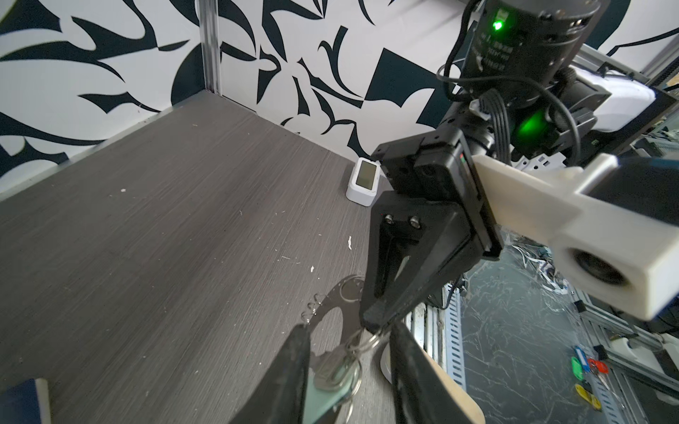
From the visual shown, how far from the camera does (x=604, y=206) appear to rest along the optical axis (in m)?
0.091

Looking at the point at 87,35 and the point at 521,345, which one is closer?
the point at 87,35

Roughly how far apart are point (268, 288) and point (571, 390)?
0.654 metres

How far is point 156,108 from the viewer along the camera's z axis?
623 mm

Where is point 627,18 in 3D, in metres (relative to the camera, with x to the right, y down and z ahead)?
(0.564, -0.348, 0.476)

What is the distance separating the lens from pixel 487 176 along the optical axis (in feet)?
0.457

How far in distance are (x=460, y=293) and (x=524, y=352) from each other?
163 millimetres

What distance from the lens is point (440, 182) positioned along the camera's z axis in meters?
0.134

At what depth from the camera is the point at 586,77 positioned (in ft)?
0.705

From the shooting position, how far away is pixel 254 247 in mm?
470

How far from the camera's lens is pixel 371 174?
2.197 ft

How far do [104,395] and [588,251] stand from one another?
0.482 metres

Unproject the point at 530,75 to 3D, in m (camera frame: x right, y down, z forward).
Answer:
(0.117, -0.077, 0.153)

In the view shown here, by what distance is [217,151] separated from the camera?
1.954ft

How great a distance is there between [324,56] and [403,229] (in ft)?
2.101

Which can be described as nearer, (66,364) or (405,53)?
(66,364)

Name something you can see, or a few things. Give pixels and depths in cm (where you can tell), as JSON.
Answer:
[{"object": "keys", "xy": [332, 368], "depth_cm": 11.8}, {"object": "pale mint tag", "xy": [323, 398]}]

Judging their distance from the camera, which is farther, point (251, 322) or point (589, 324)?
point (589, 324)
